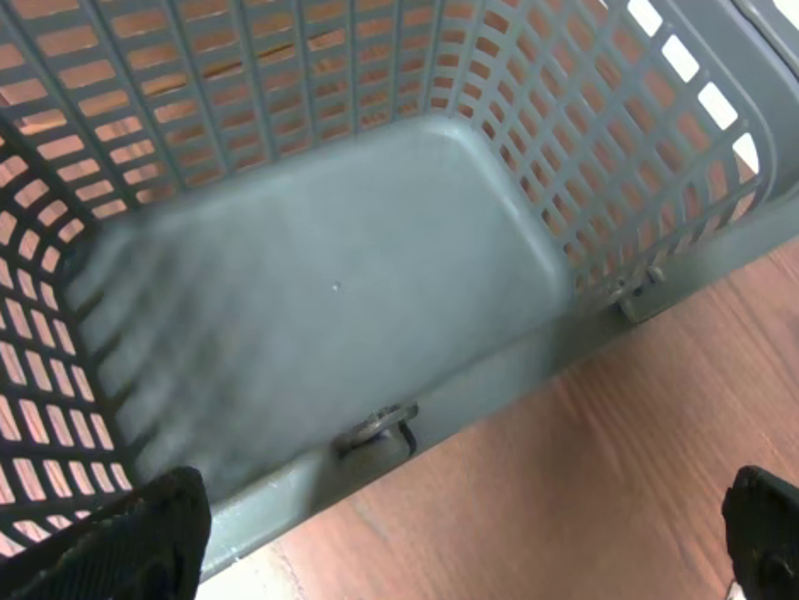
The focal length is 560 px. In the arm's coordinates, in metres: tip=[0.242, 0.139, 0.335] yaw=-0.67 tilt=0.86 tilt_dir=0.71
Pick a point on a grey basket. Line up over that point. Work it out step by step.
Grey basket: pixel (259, 331)
Spot straight below the gripper: (358, 521)
Error right in the picture ≈ -0.084 m
Error up in the picture ≈ 0.131 m
Picture right, in the arm's axes = (cos(yaw), sin(yaw)) = (cos(-0.67), sin(-0.67)) = (0.784, -0.621)
Picture up, in the arm's axes = (-sin(yaw), cos(yaw)) = (0.621, 0.784)
Move = error right × picture right + error up × picture up = -0.084 × (0.784, -0.621) + 0.131 × (0.621, 0.784) = (0.015, 0.155) m
Target = tip + move = (0.242, 0.139) + (0.015, 0.155) = (0.257, 0.294) m
Distance to move = √(0.015² + 0.155²) = 0.156 m
Already lined up (within 0.02 m)? 0.156 ≥ 0.02, so no
